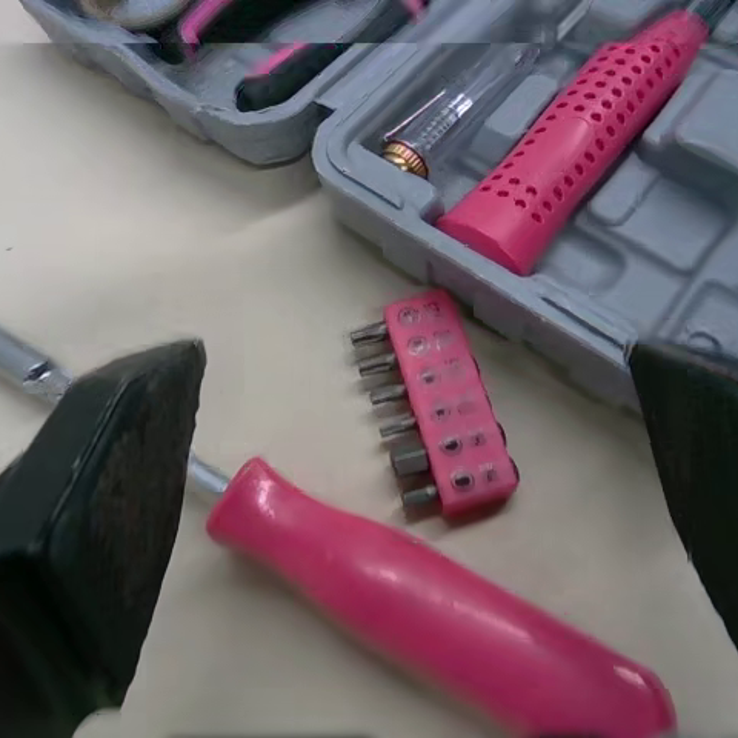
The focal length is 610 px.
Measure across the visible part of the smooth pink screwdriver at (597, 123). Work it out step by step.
Real span: about 2.2 cm
Endpoints: (563, 92), (625, 149)
Span in pixels = sqrt((625 - 563)^2 + (149 - 92)^2) = 84 px
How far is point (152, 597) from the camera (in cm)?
7.5
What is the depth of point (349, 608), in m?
0.115
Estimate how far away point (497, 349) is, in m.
0.155
